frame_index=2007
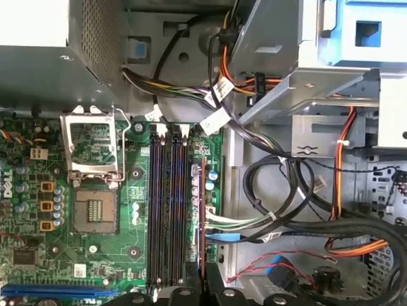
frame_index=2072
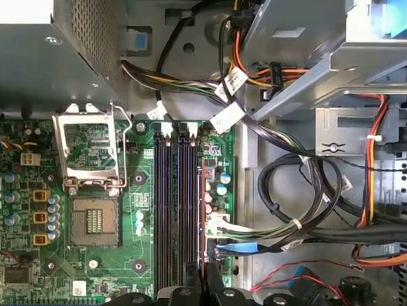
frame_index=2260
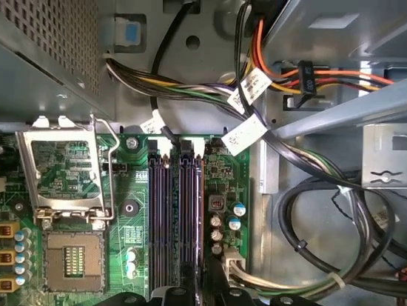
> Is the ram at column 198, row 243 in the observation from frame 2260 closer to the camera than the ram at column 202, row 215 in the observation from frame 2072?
Yes.
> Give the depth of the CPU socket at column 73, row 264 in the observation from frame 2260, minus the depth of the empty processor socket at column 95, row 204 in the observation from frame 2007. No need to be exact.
-79 mm.
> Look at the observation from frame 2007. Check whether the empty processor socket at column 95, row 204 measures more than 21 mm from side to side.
Yes.
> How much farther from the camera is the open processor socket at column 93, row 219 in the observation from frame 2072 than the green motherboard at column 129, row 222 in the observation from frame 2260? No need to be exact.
50 mm.
